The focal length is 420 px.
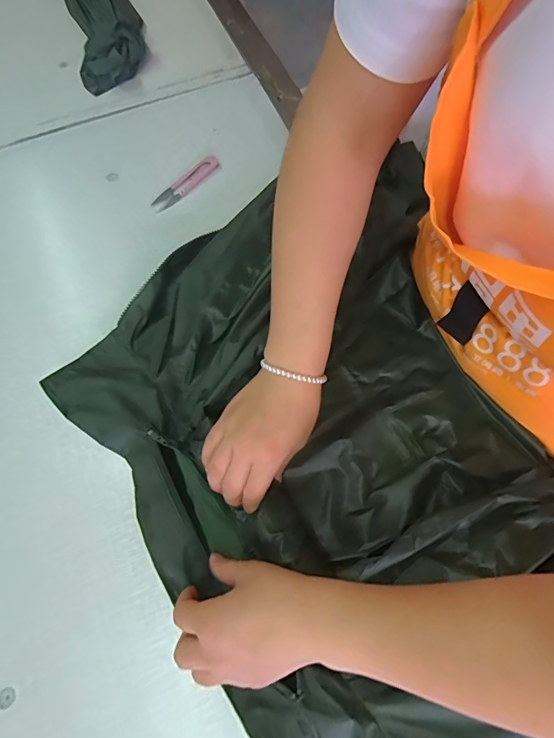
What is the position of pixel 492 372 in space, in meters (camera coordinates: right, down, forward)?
(0.193, 0.001, 0.371)

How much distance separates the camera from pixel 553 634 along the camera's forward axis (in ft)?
0.75

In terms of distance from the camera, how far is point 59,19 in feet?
2.38

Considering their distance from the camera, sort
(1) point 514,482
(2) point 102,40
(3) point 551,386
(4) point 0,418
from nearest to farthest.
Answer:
(3) point 551,386 → (1) point 514,482 → (4) point 0,418 → (2) point 102,40

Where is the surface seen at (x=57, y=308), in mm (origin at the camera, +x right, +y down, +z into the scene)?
(-245, -71, 479)

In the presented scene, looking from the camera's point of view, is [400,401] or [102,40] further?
[102,40]

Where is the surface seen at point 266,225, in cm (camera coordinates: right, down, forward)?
(-1.1, -16.2, 45.9)

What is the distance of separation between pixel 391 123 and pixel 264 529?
33.7cm

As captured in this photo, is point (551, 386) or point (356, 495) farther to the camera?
point (356, 495)

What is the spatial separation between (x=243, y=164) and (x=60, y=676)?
558 mm

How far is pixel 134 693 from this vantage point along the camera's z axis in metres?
0.38

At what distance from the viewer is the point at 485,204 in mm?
251

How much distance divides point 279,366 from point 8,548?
1.000 feet

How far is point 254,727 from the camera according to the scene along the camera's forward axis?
0.35 m

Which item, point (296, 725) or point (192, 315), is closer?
point (296, 725)

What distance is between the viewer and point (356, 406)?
0.44 metres

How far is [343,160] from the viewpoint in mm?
290

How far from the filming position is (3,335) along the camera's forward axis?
466mm

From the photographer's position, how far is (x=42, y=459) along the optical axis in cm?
43.4

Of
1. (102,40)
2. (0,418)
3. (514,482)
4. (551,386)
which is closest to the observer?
(551,386)

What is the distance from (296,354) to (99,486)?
23.7 centimetres

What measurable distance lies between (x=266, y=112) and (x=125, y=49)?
220 mm

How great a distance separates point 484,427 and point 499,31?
0.34 m
